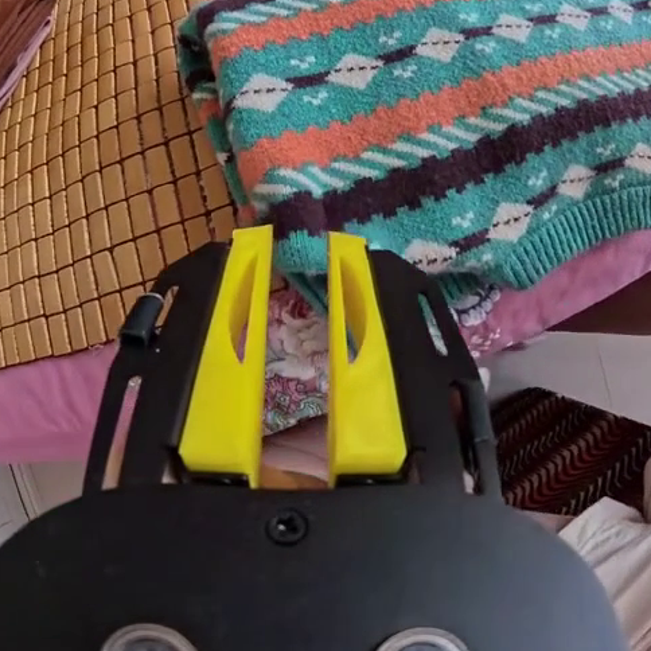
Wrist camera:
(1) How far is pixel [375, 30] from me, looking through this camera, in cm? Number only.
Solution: 23.3
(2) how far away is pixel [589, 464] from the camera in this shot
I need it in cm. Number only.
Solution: 41.3
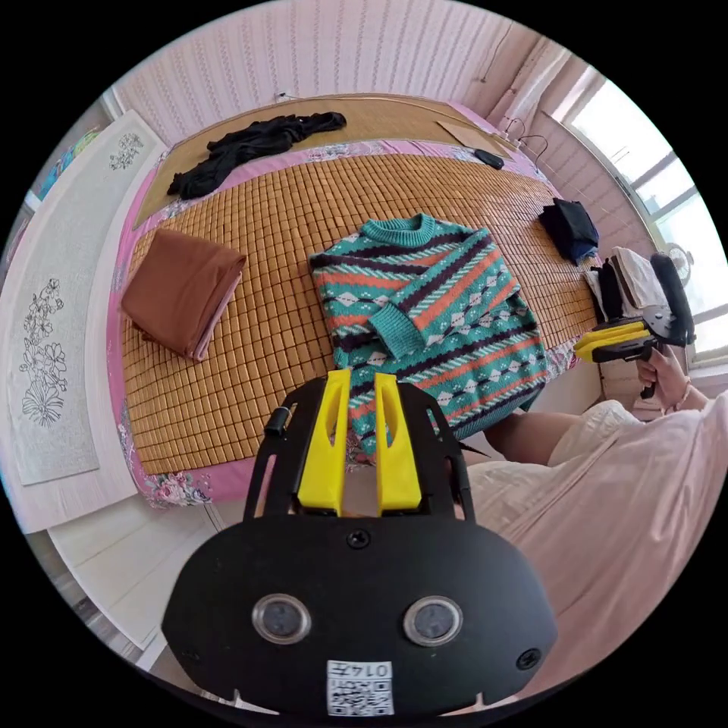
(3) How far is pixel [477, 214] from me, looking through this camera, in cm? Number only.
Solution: 54.6
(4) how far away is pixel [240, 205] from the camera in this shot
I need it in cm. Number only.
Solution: 47.5
